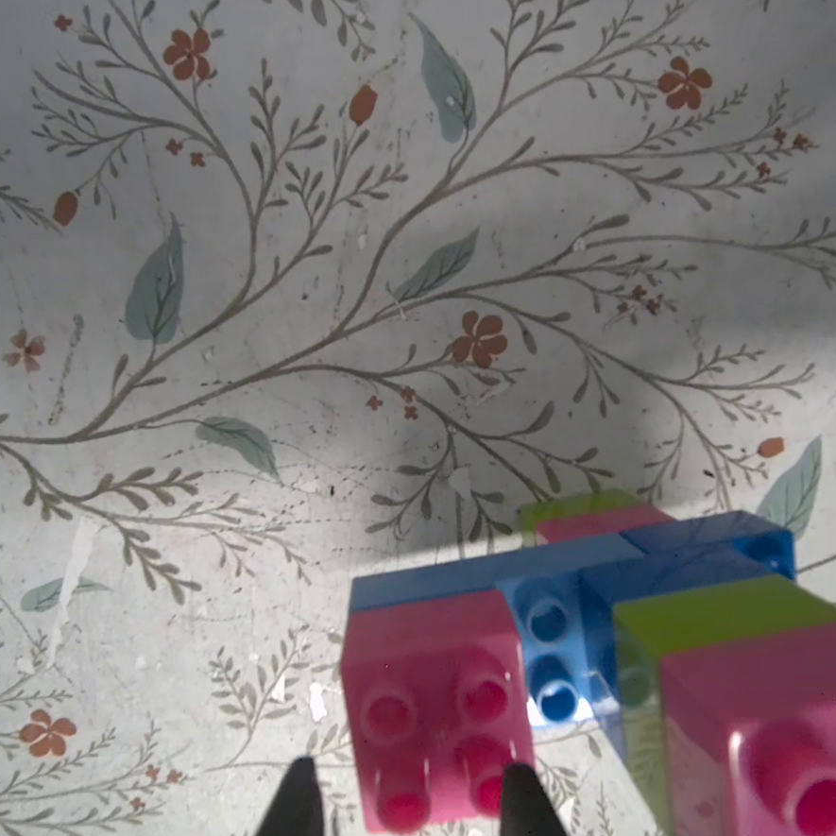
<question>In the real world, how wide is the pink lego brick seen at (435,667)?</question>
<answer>3.0 cm</answer>
